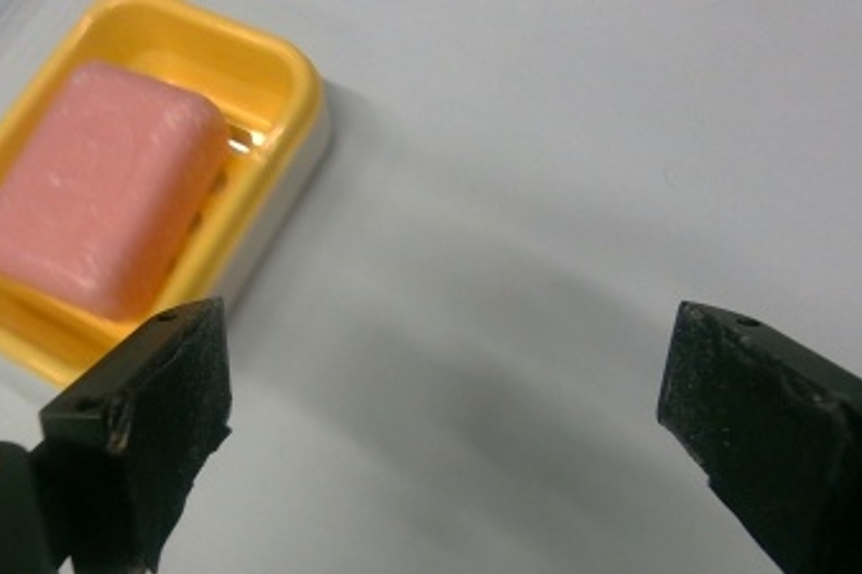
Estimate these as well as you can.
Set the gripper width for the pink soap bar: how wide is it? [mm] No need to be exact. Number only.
57
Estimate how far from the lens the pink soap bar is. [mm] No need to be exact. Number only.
166
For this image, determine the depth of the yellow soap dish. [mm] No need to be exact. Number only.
188
